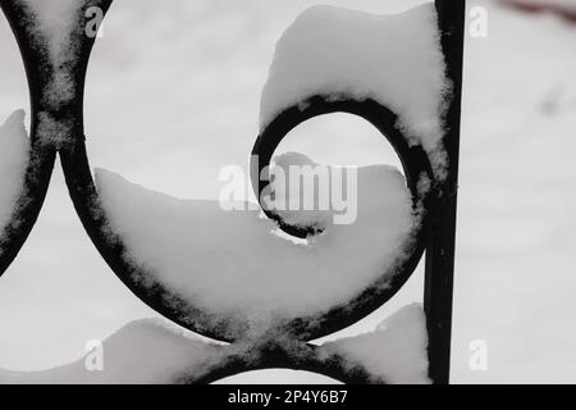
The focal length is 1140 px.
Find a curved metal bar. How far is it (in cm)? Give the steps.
Location: (412, 178)
Edges: (328, 96), (374, 309)
Size in the image = √((374 − 328)² + (309 − 96)²) = 218 px
Real size ≈ 9.8 cm
Depth = focal length × real size / size in the image = 1140 × 9.8 / 218 = 51.2 cm
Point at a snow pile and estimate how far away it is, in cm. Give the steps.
Location: (257, 253)
Edges: (109, 227), (408, 250)
Size in the image = √((408 − 109)² + (250 − 227)²) = 300 px
Real size ≈ 13.5 cm
Depth = focal length × real size / size in the image = 1140 × 13.5 / 300 = 51.3 cm
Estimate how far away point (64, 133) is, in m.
0.497
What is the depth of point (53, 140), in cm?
49.6
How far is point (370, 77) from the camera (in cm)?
51.2
